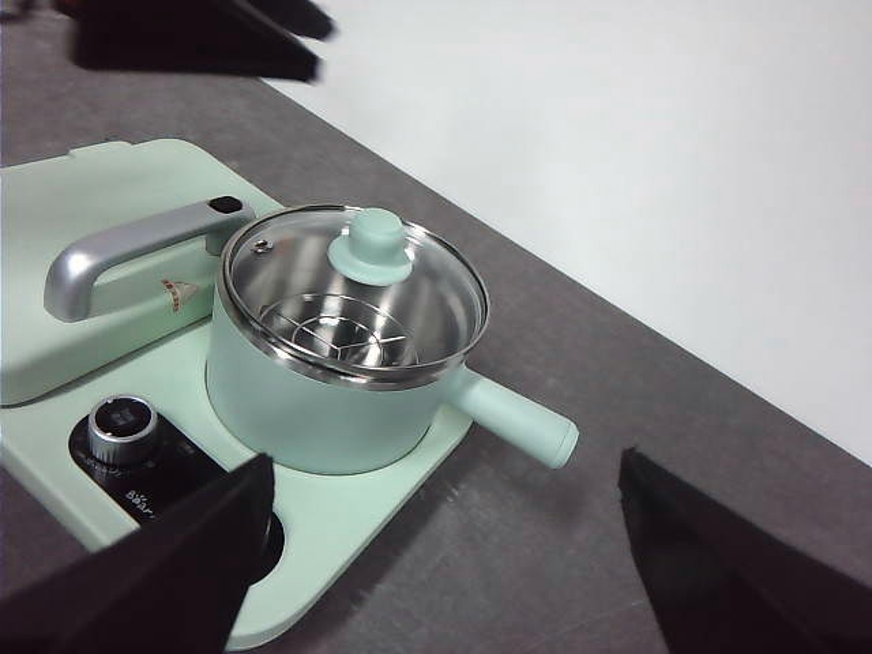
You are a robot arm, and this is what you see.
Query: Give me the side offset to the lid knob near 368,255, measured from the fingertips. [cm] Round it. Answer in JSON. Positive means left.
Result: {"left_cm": 4}
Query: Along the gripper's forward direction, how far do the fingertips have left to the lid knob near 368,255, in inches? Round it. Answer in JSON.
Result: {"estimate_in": 9}
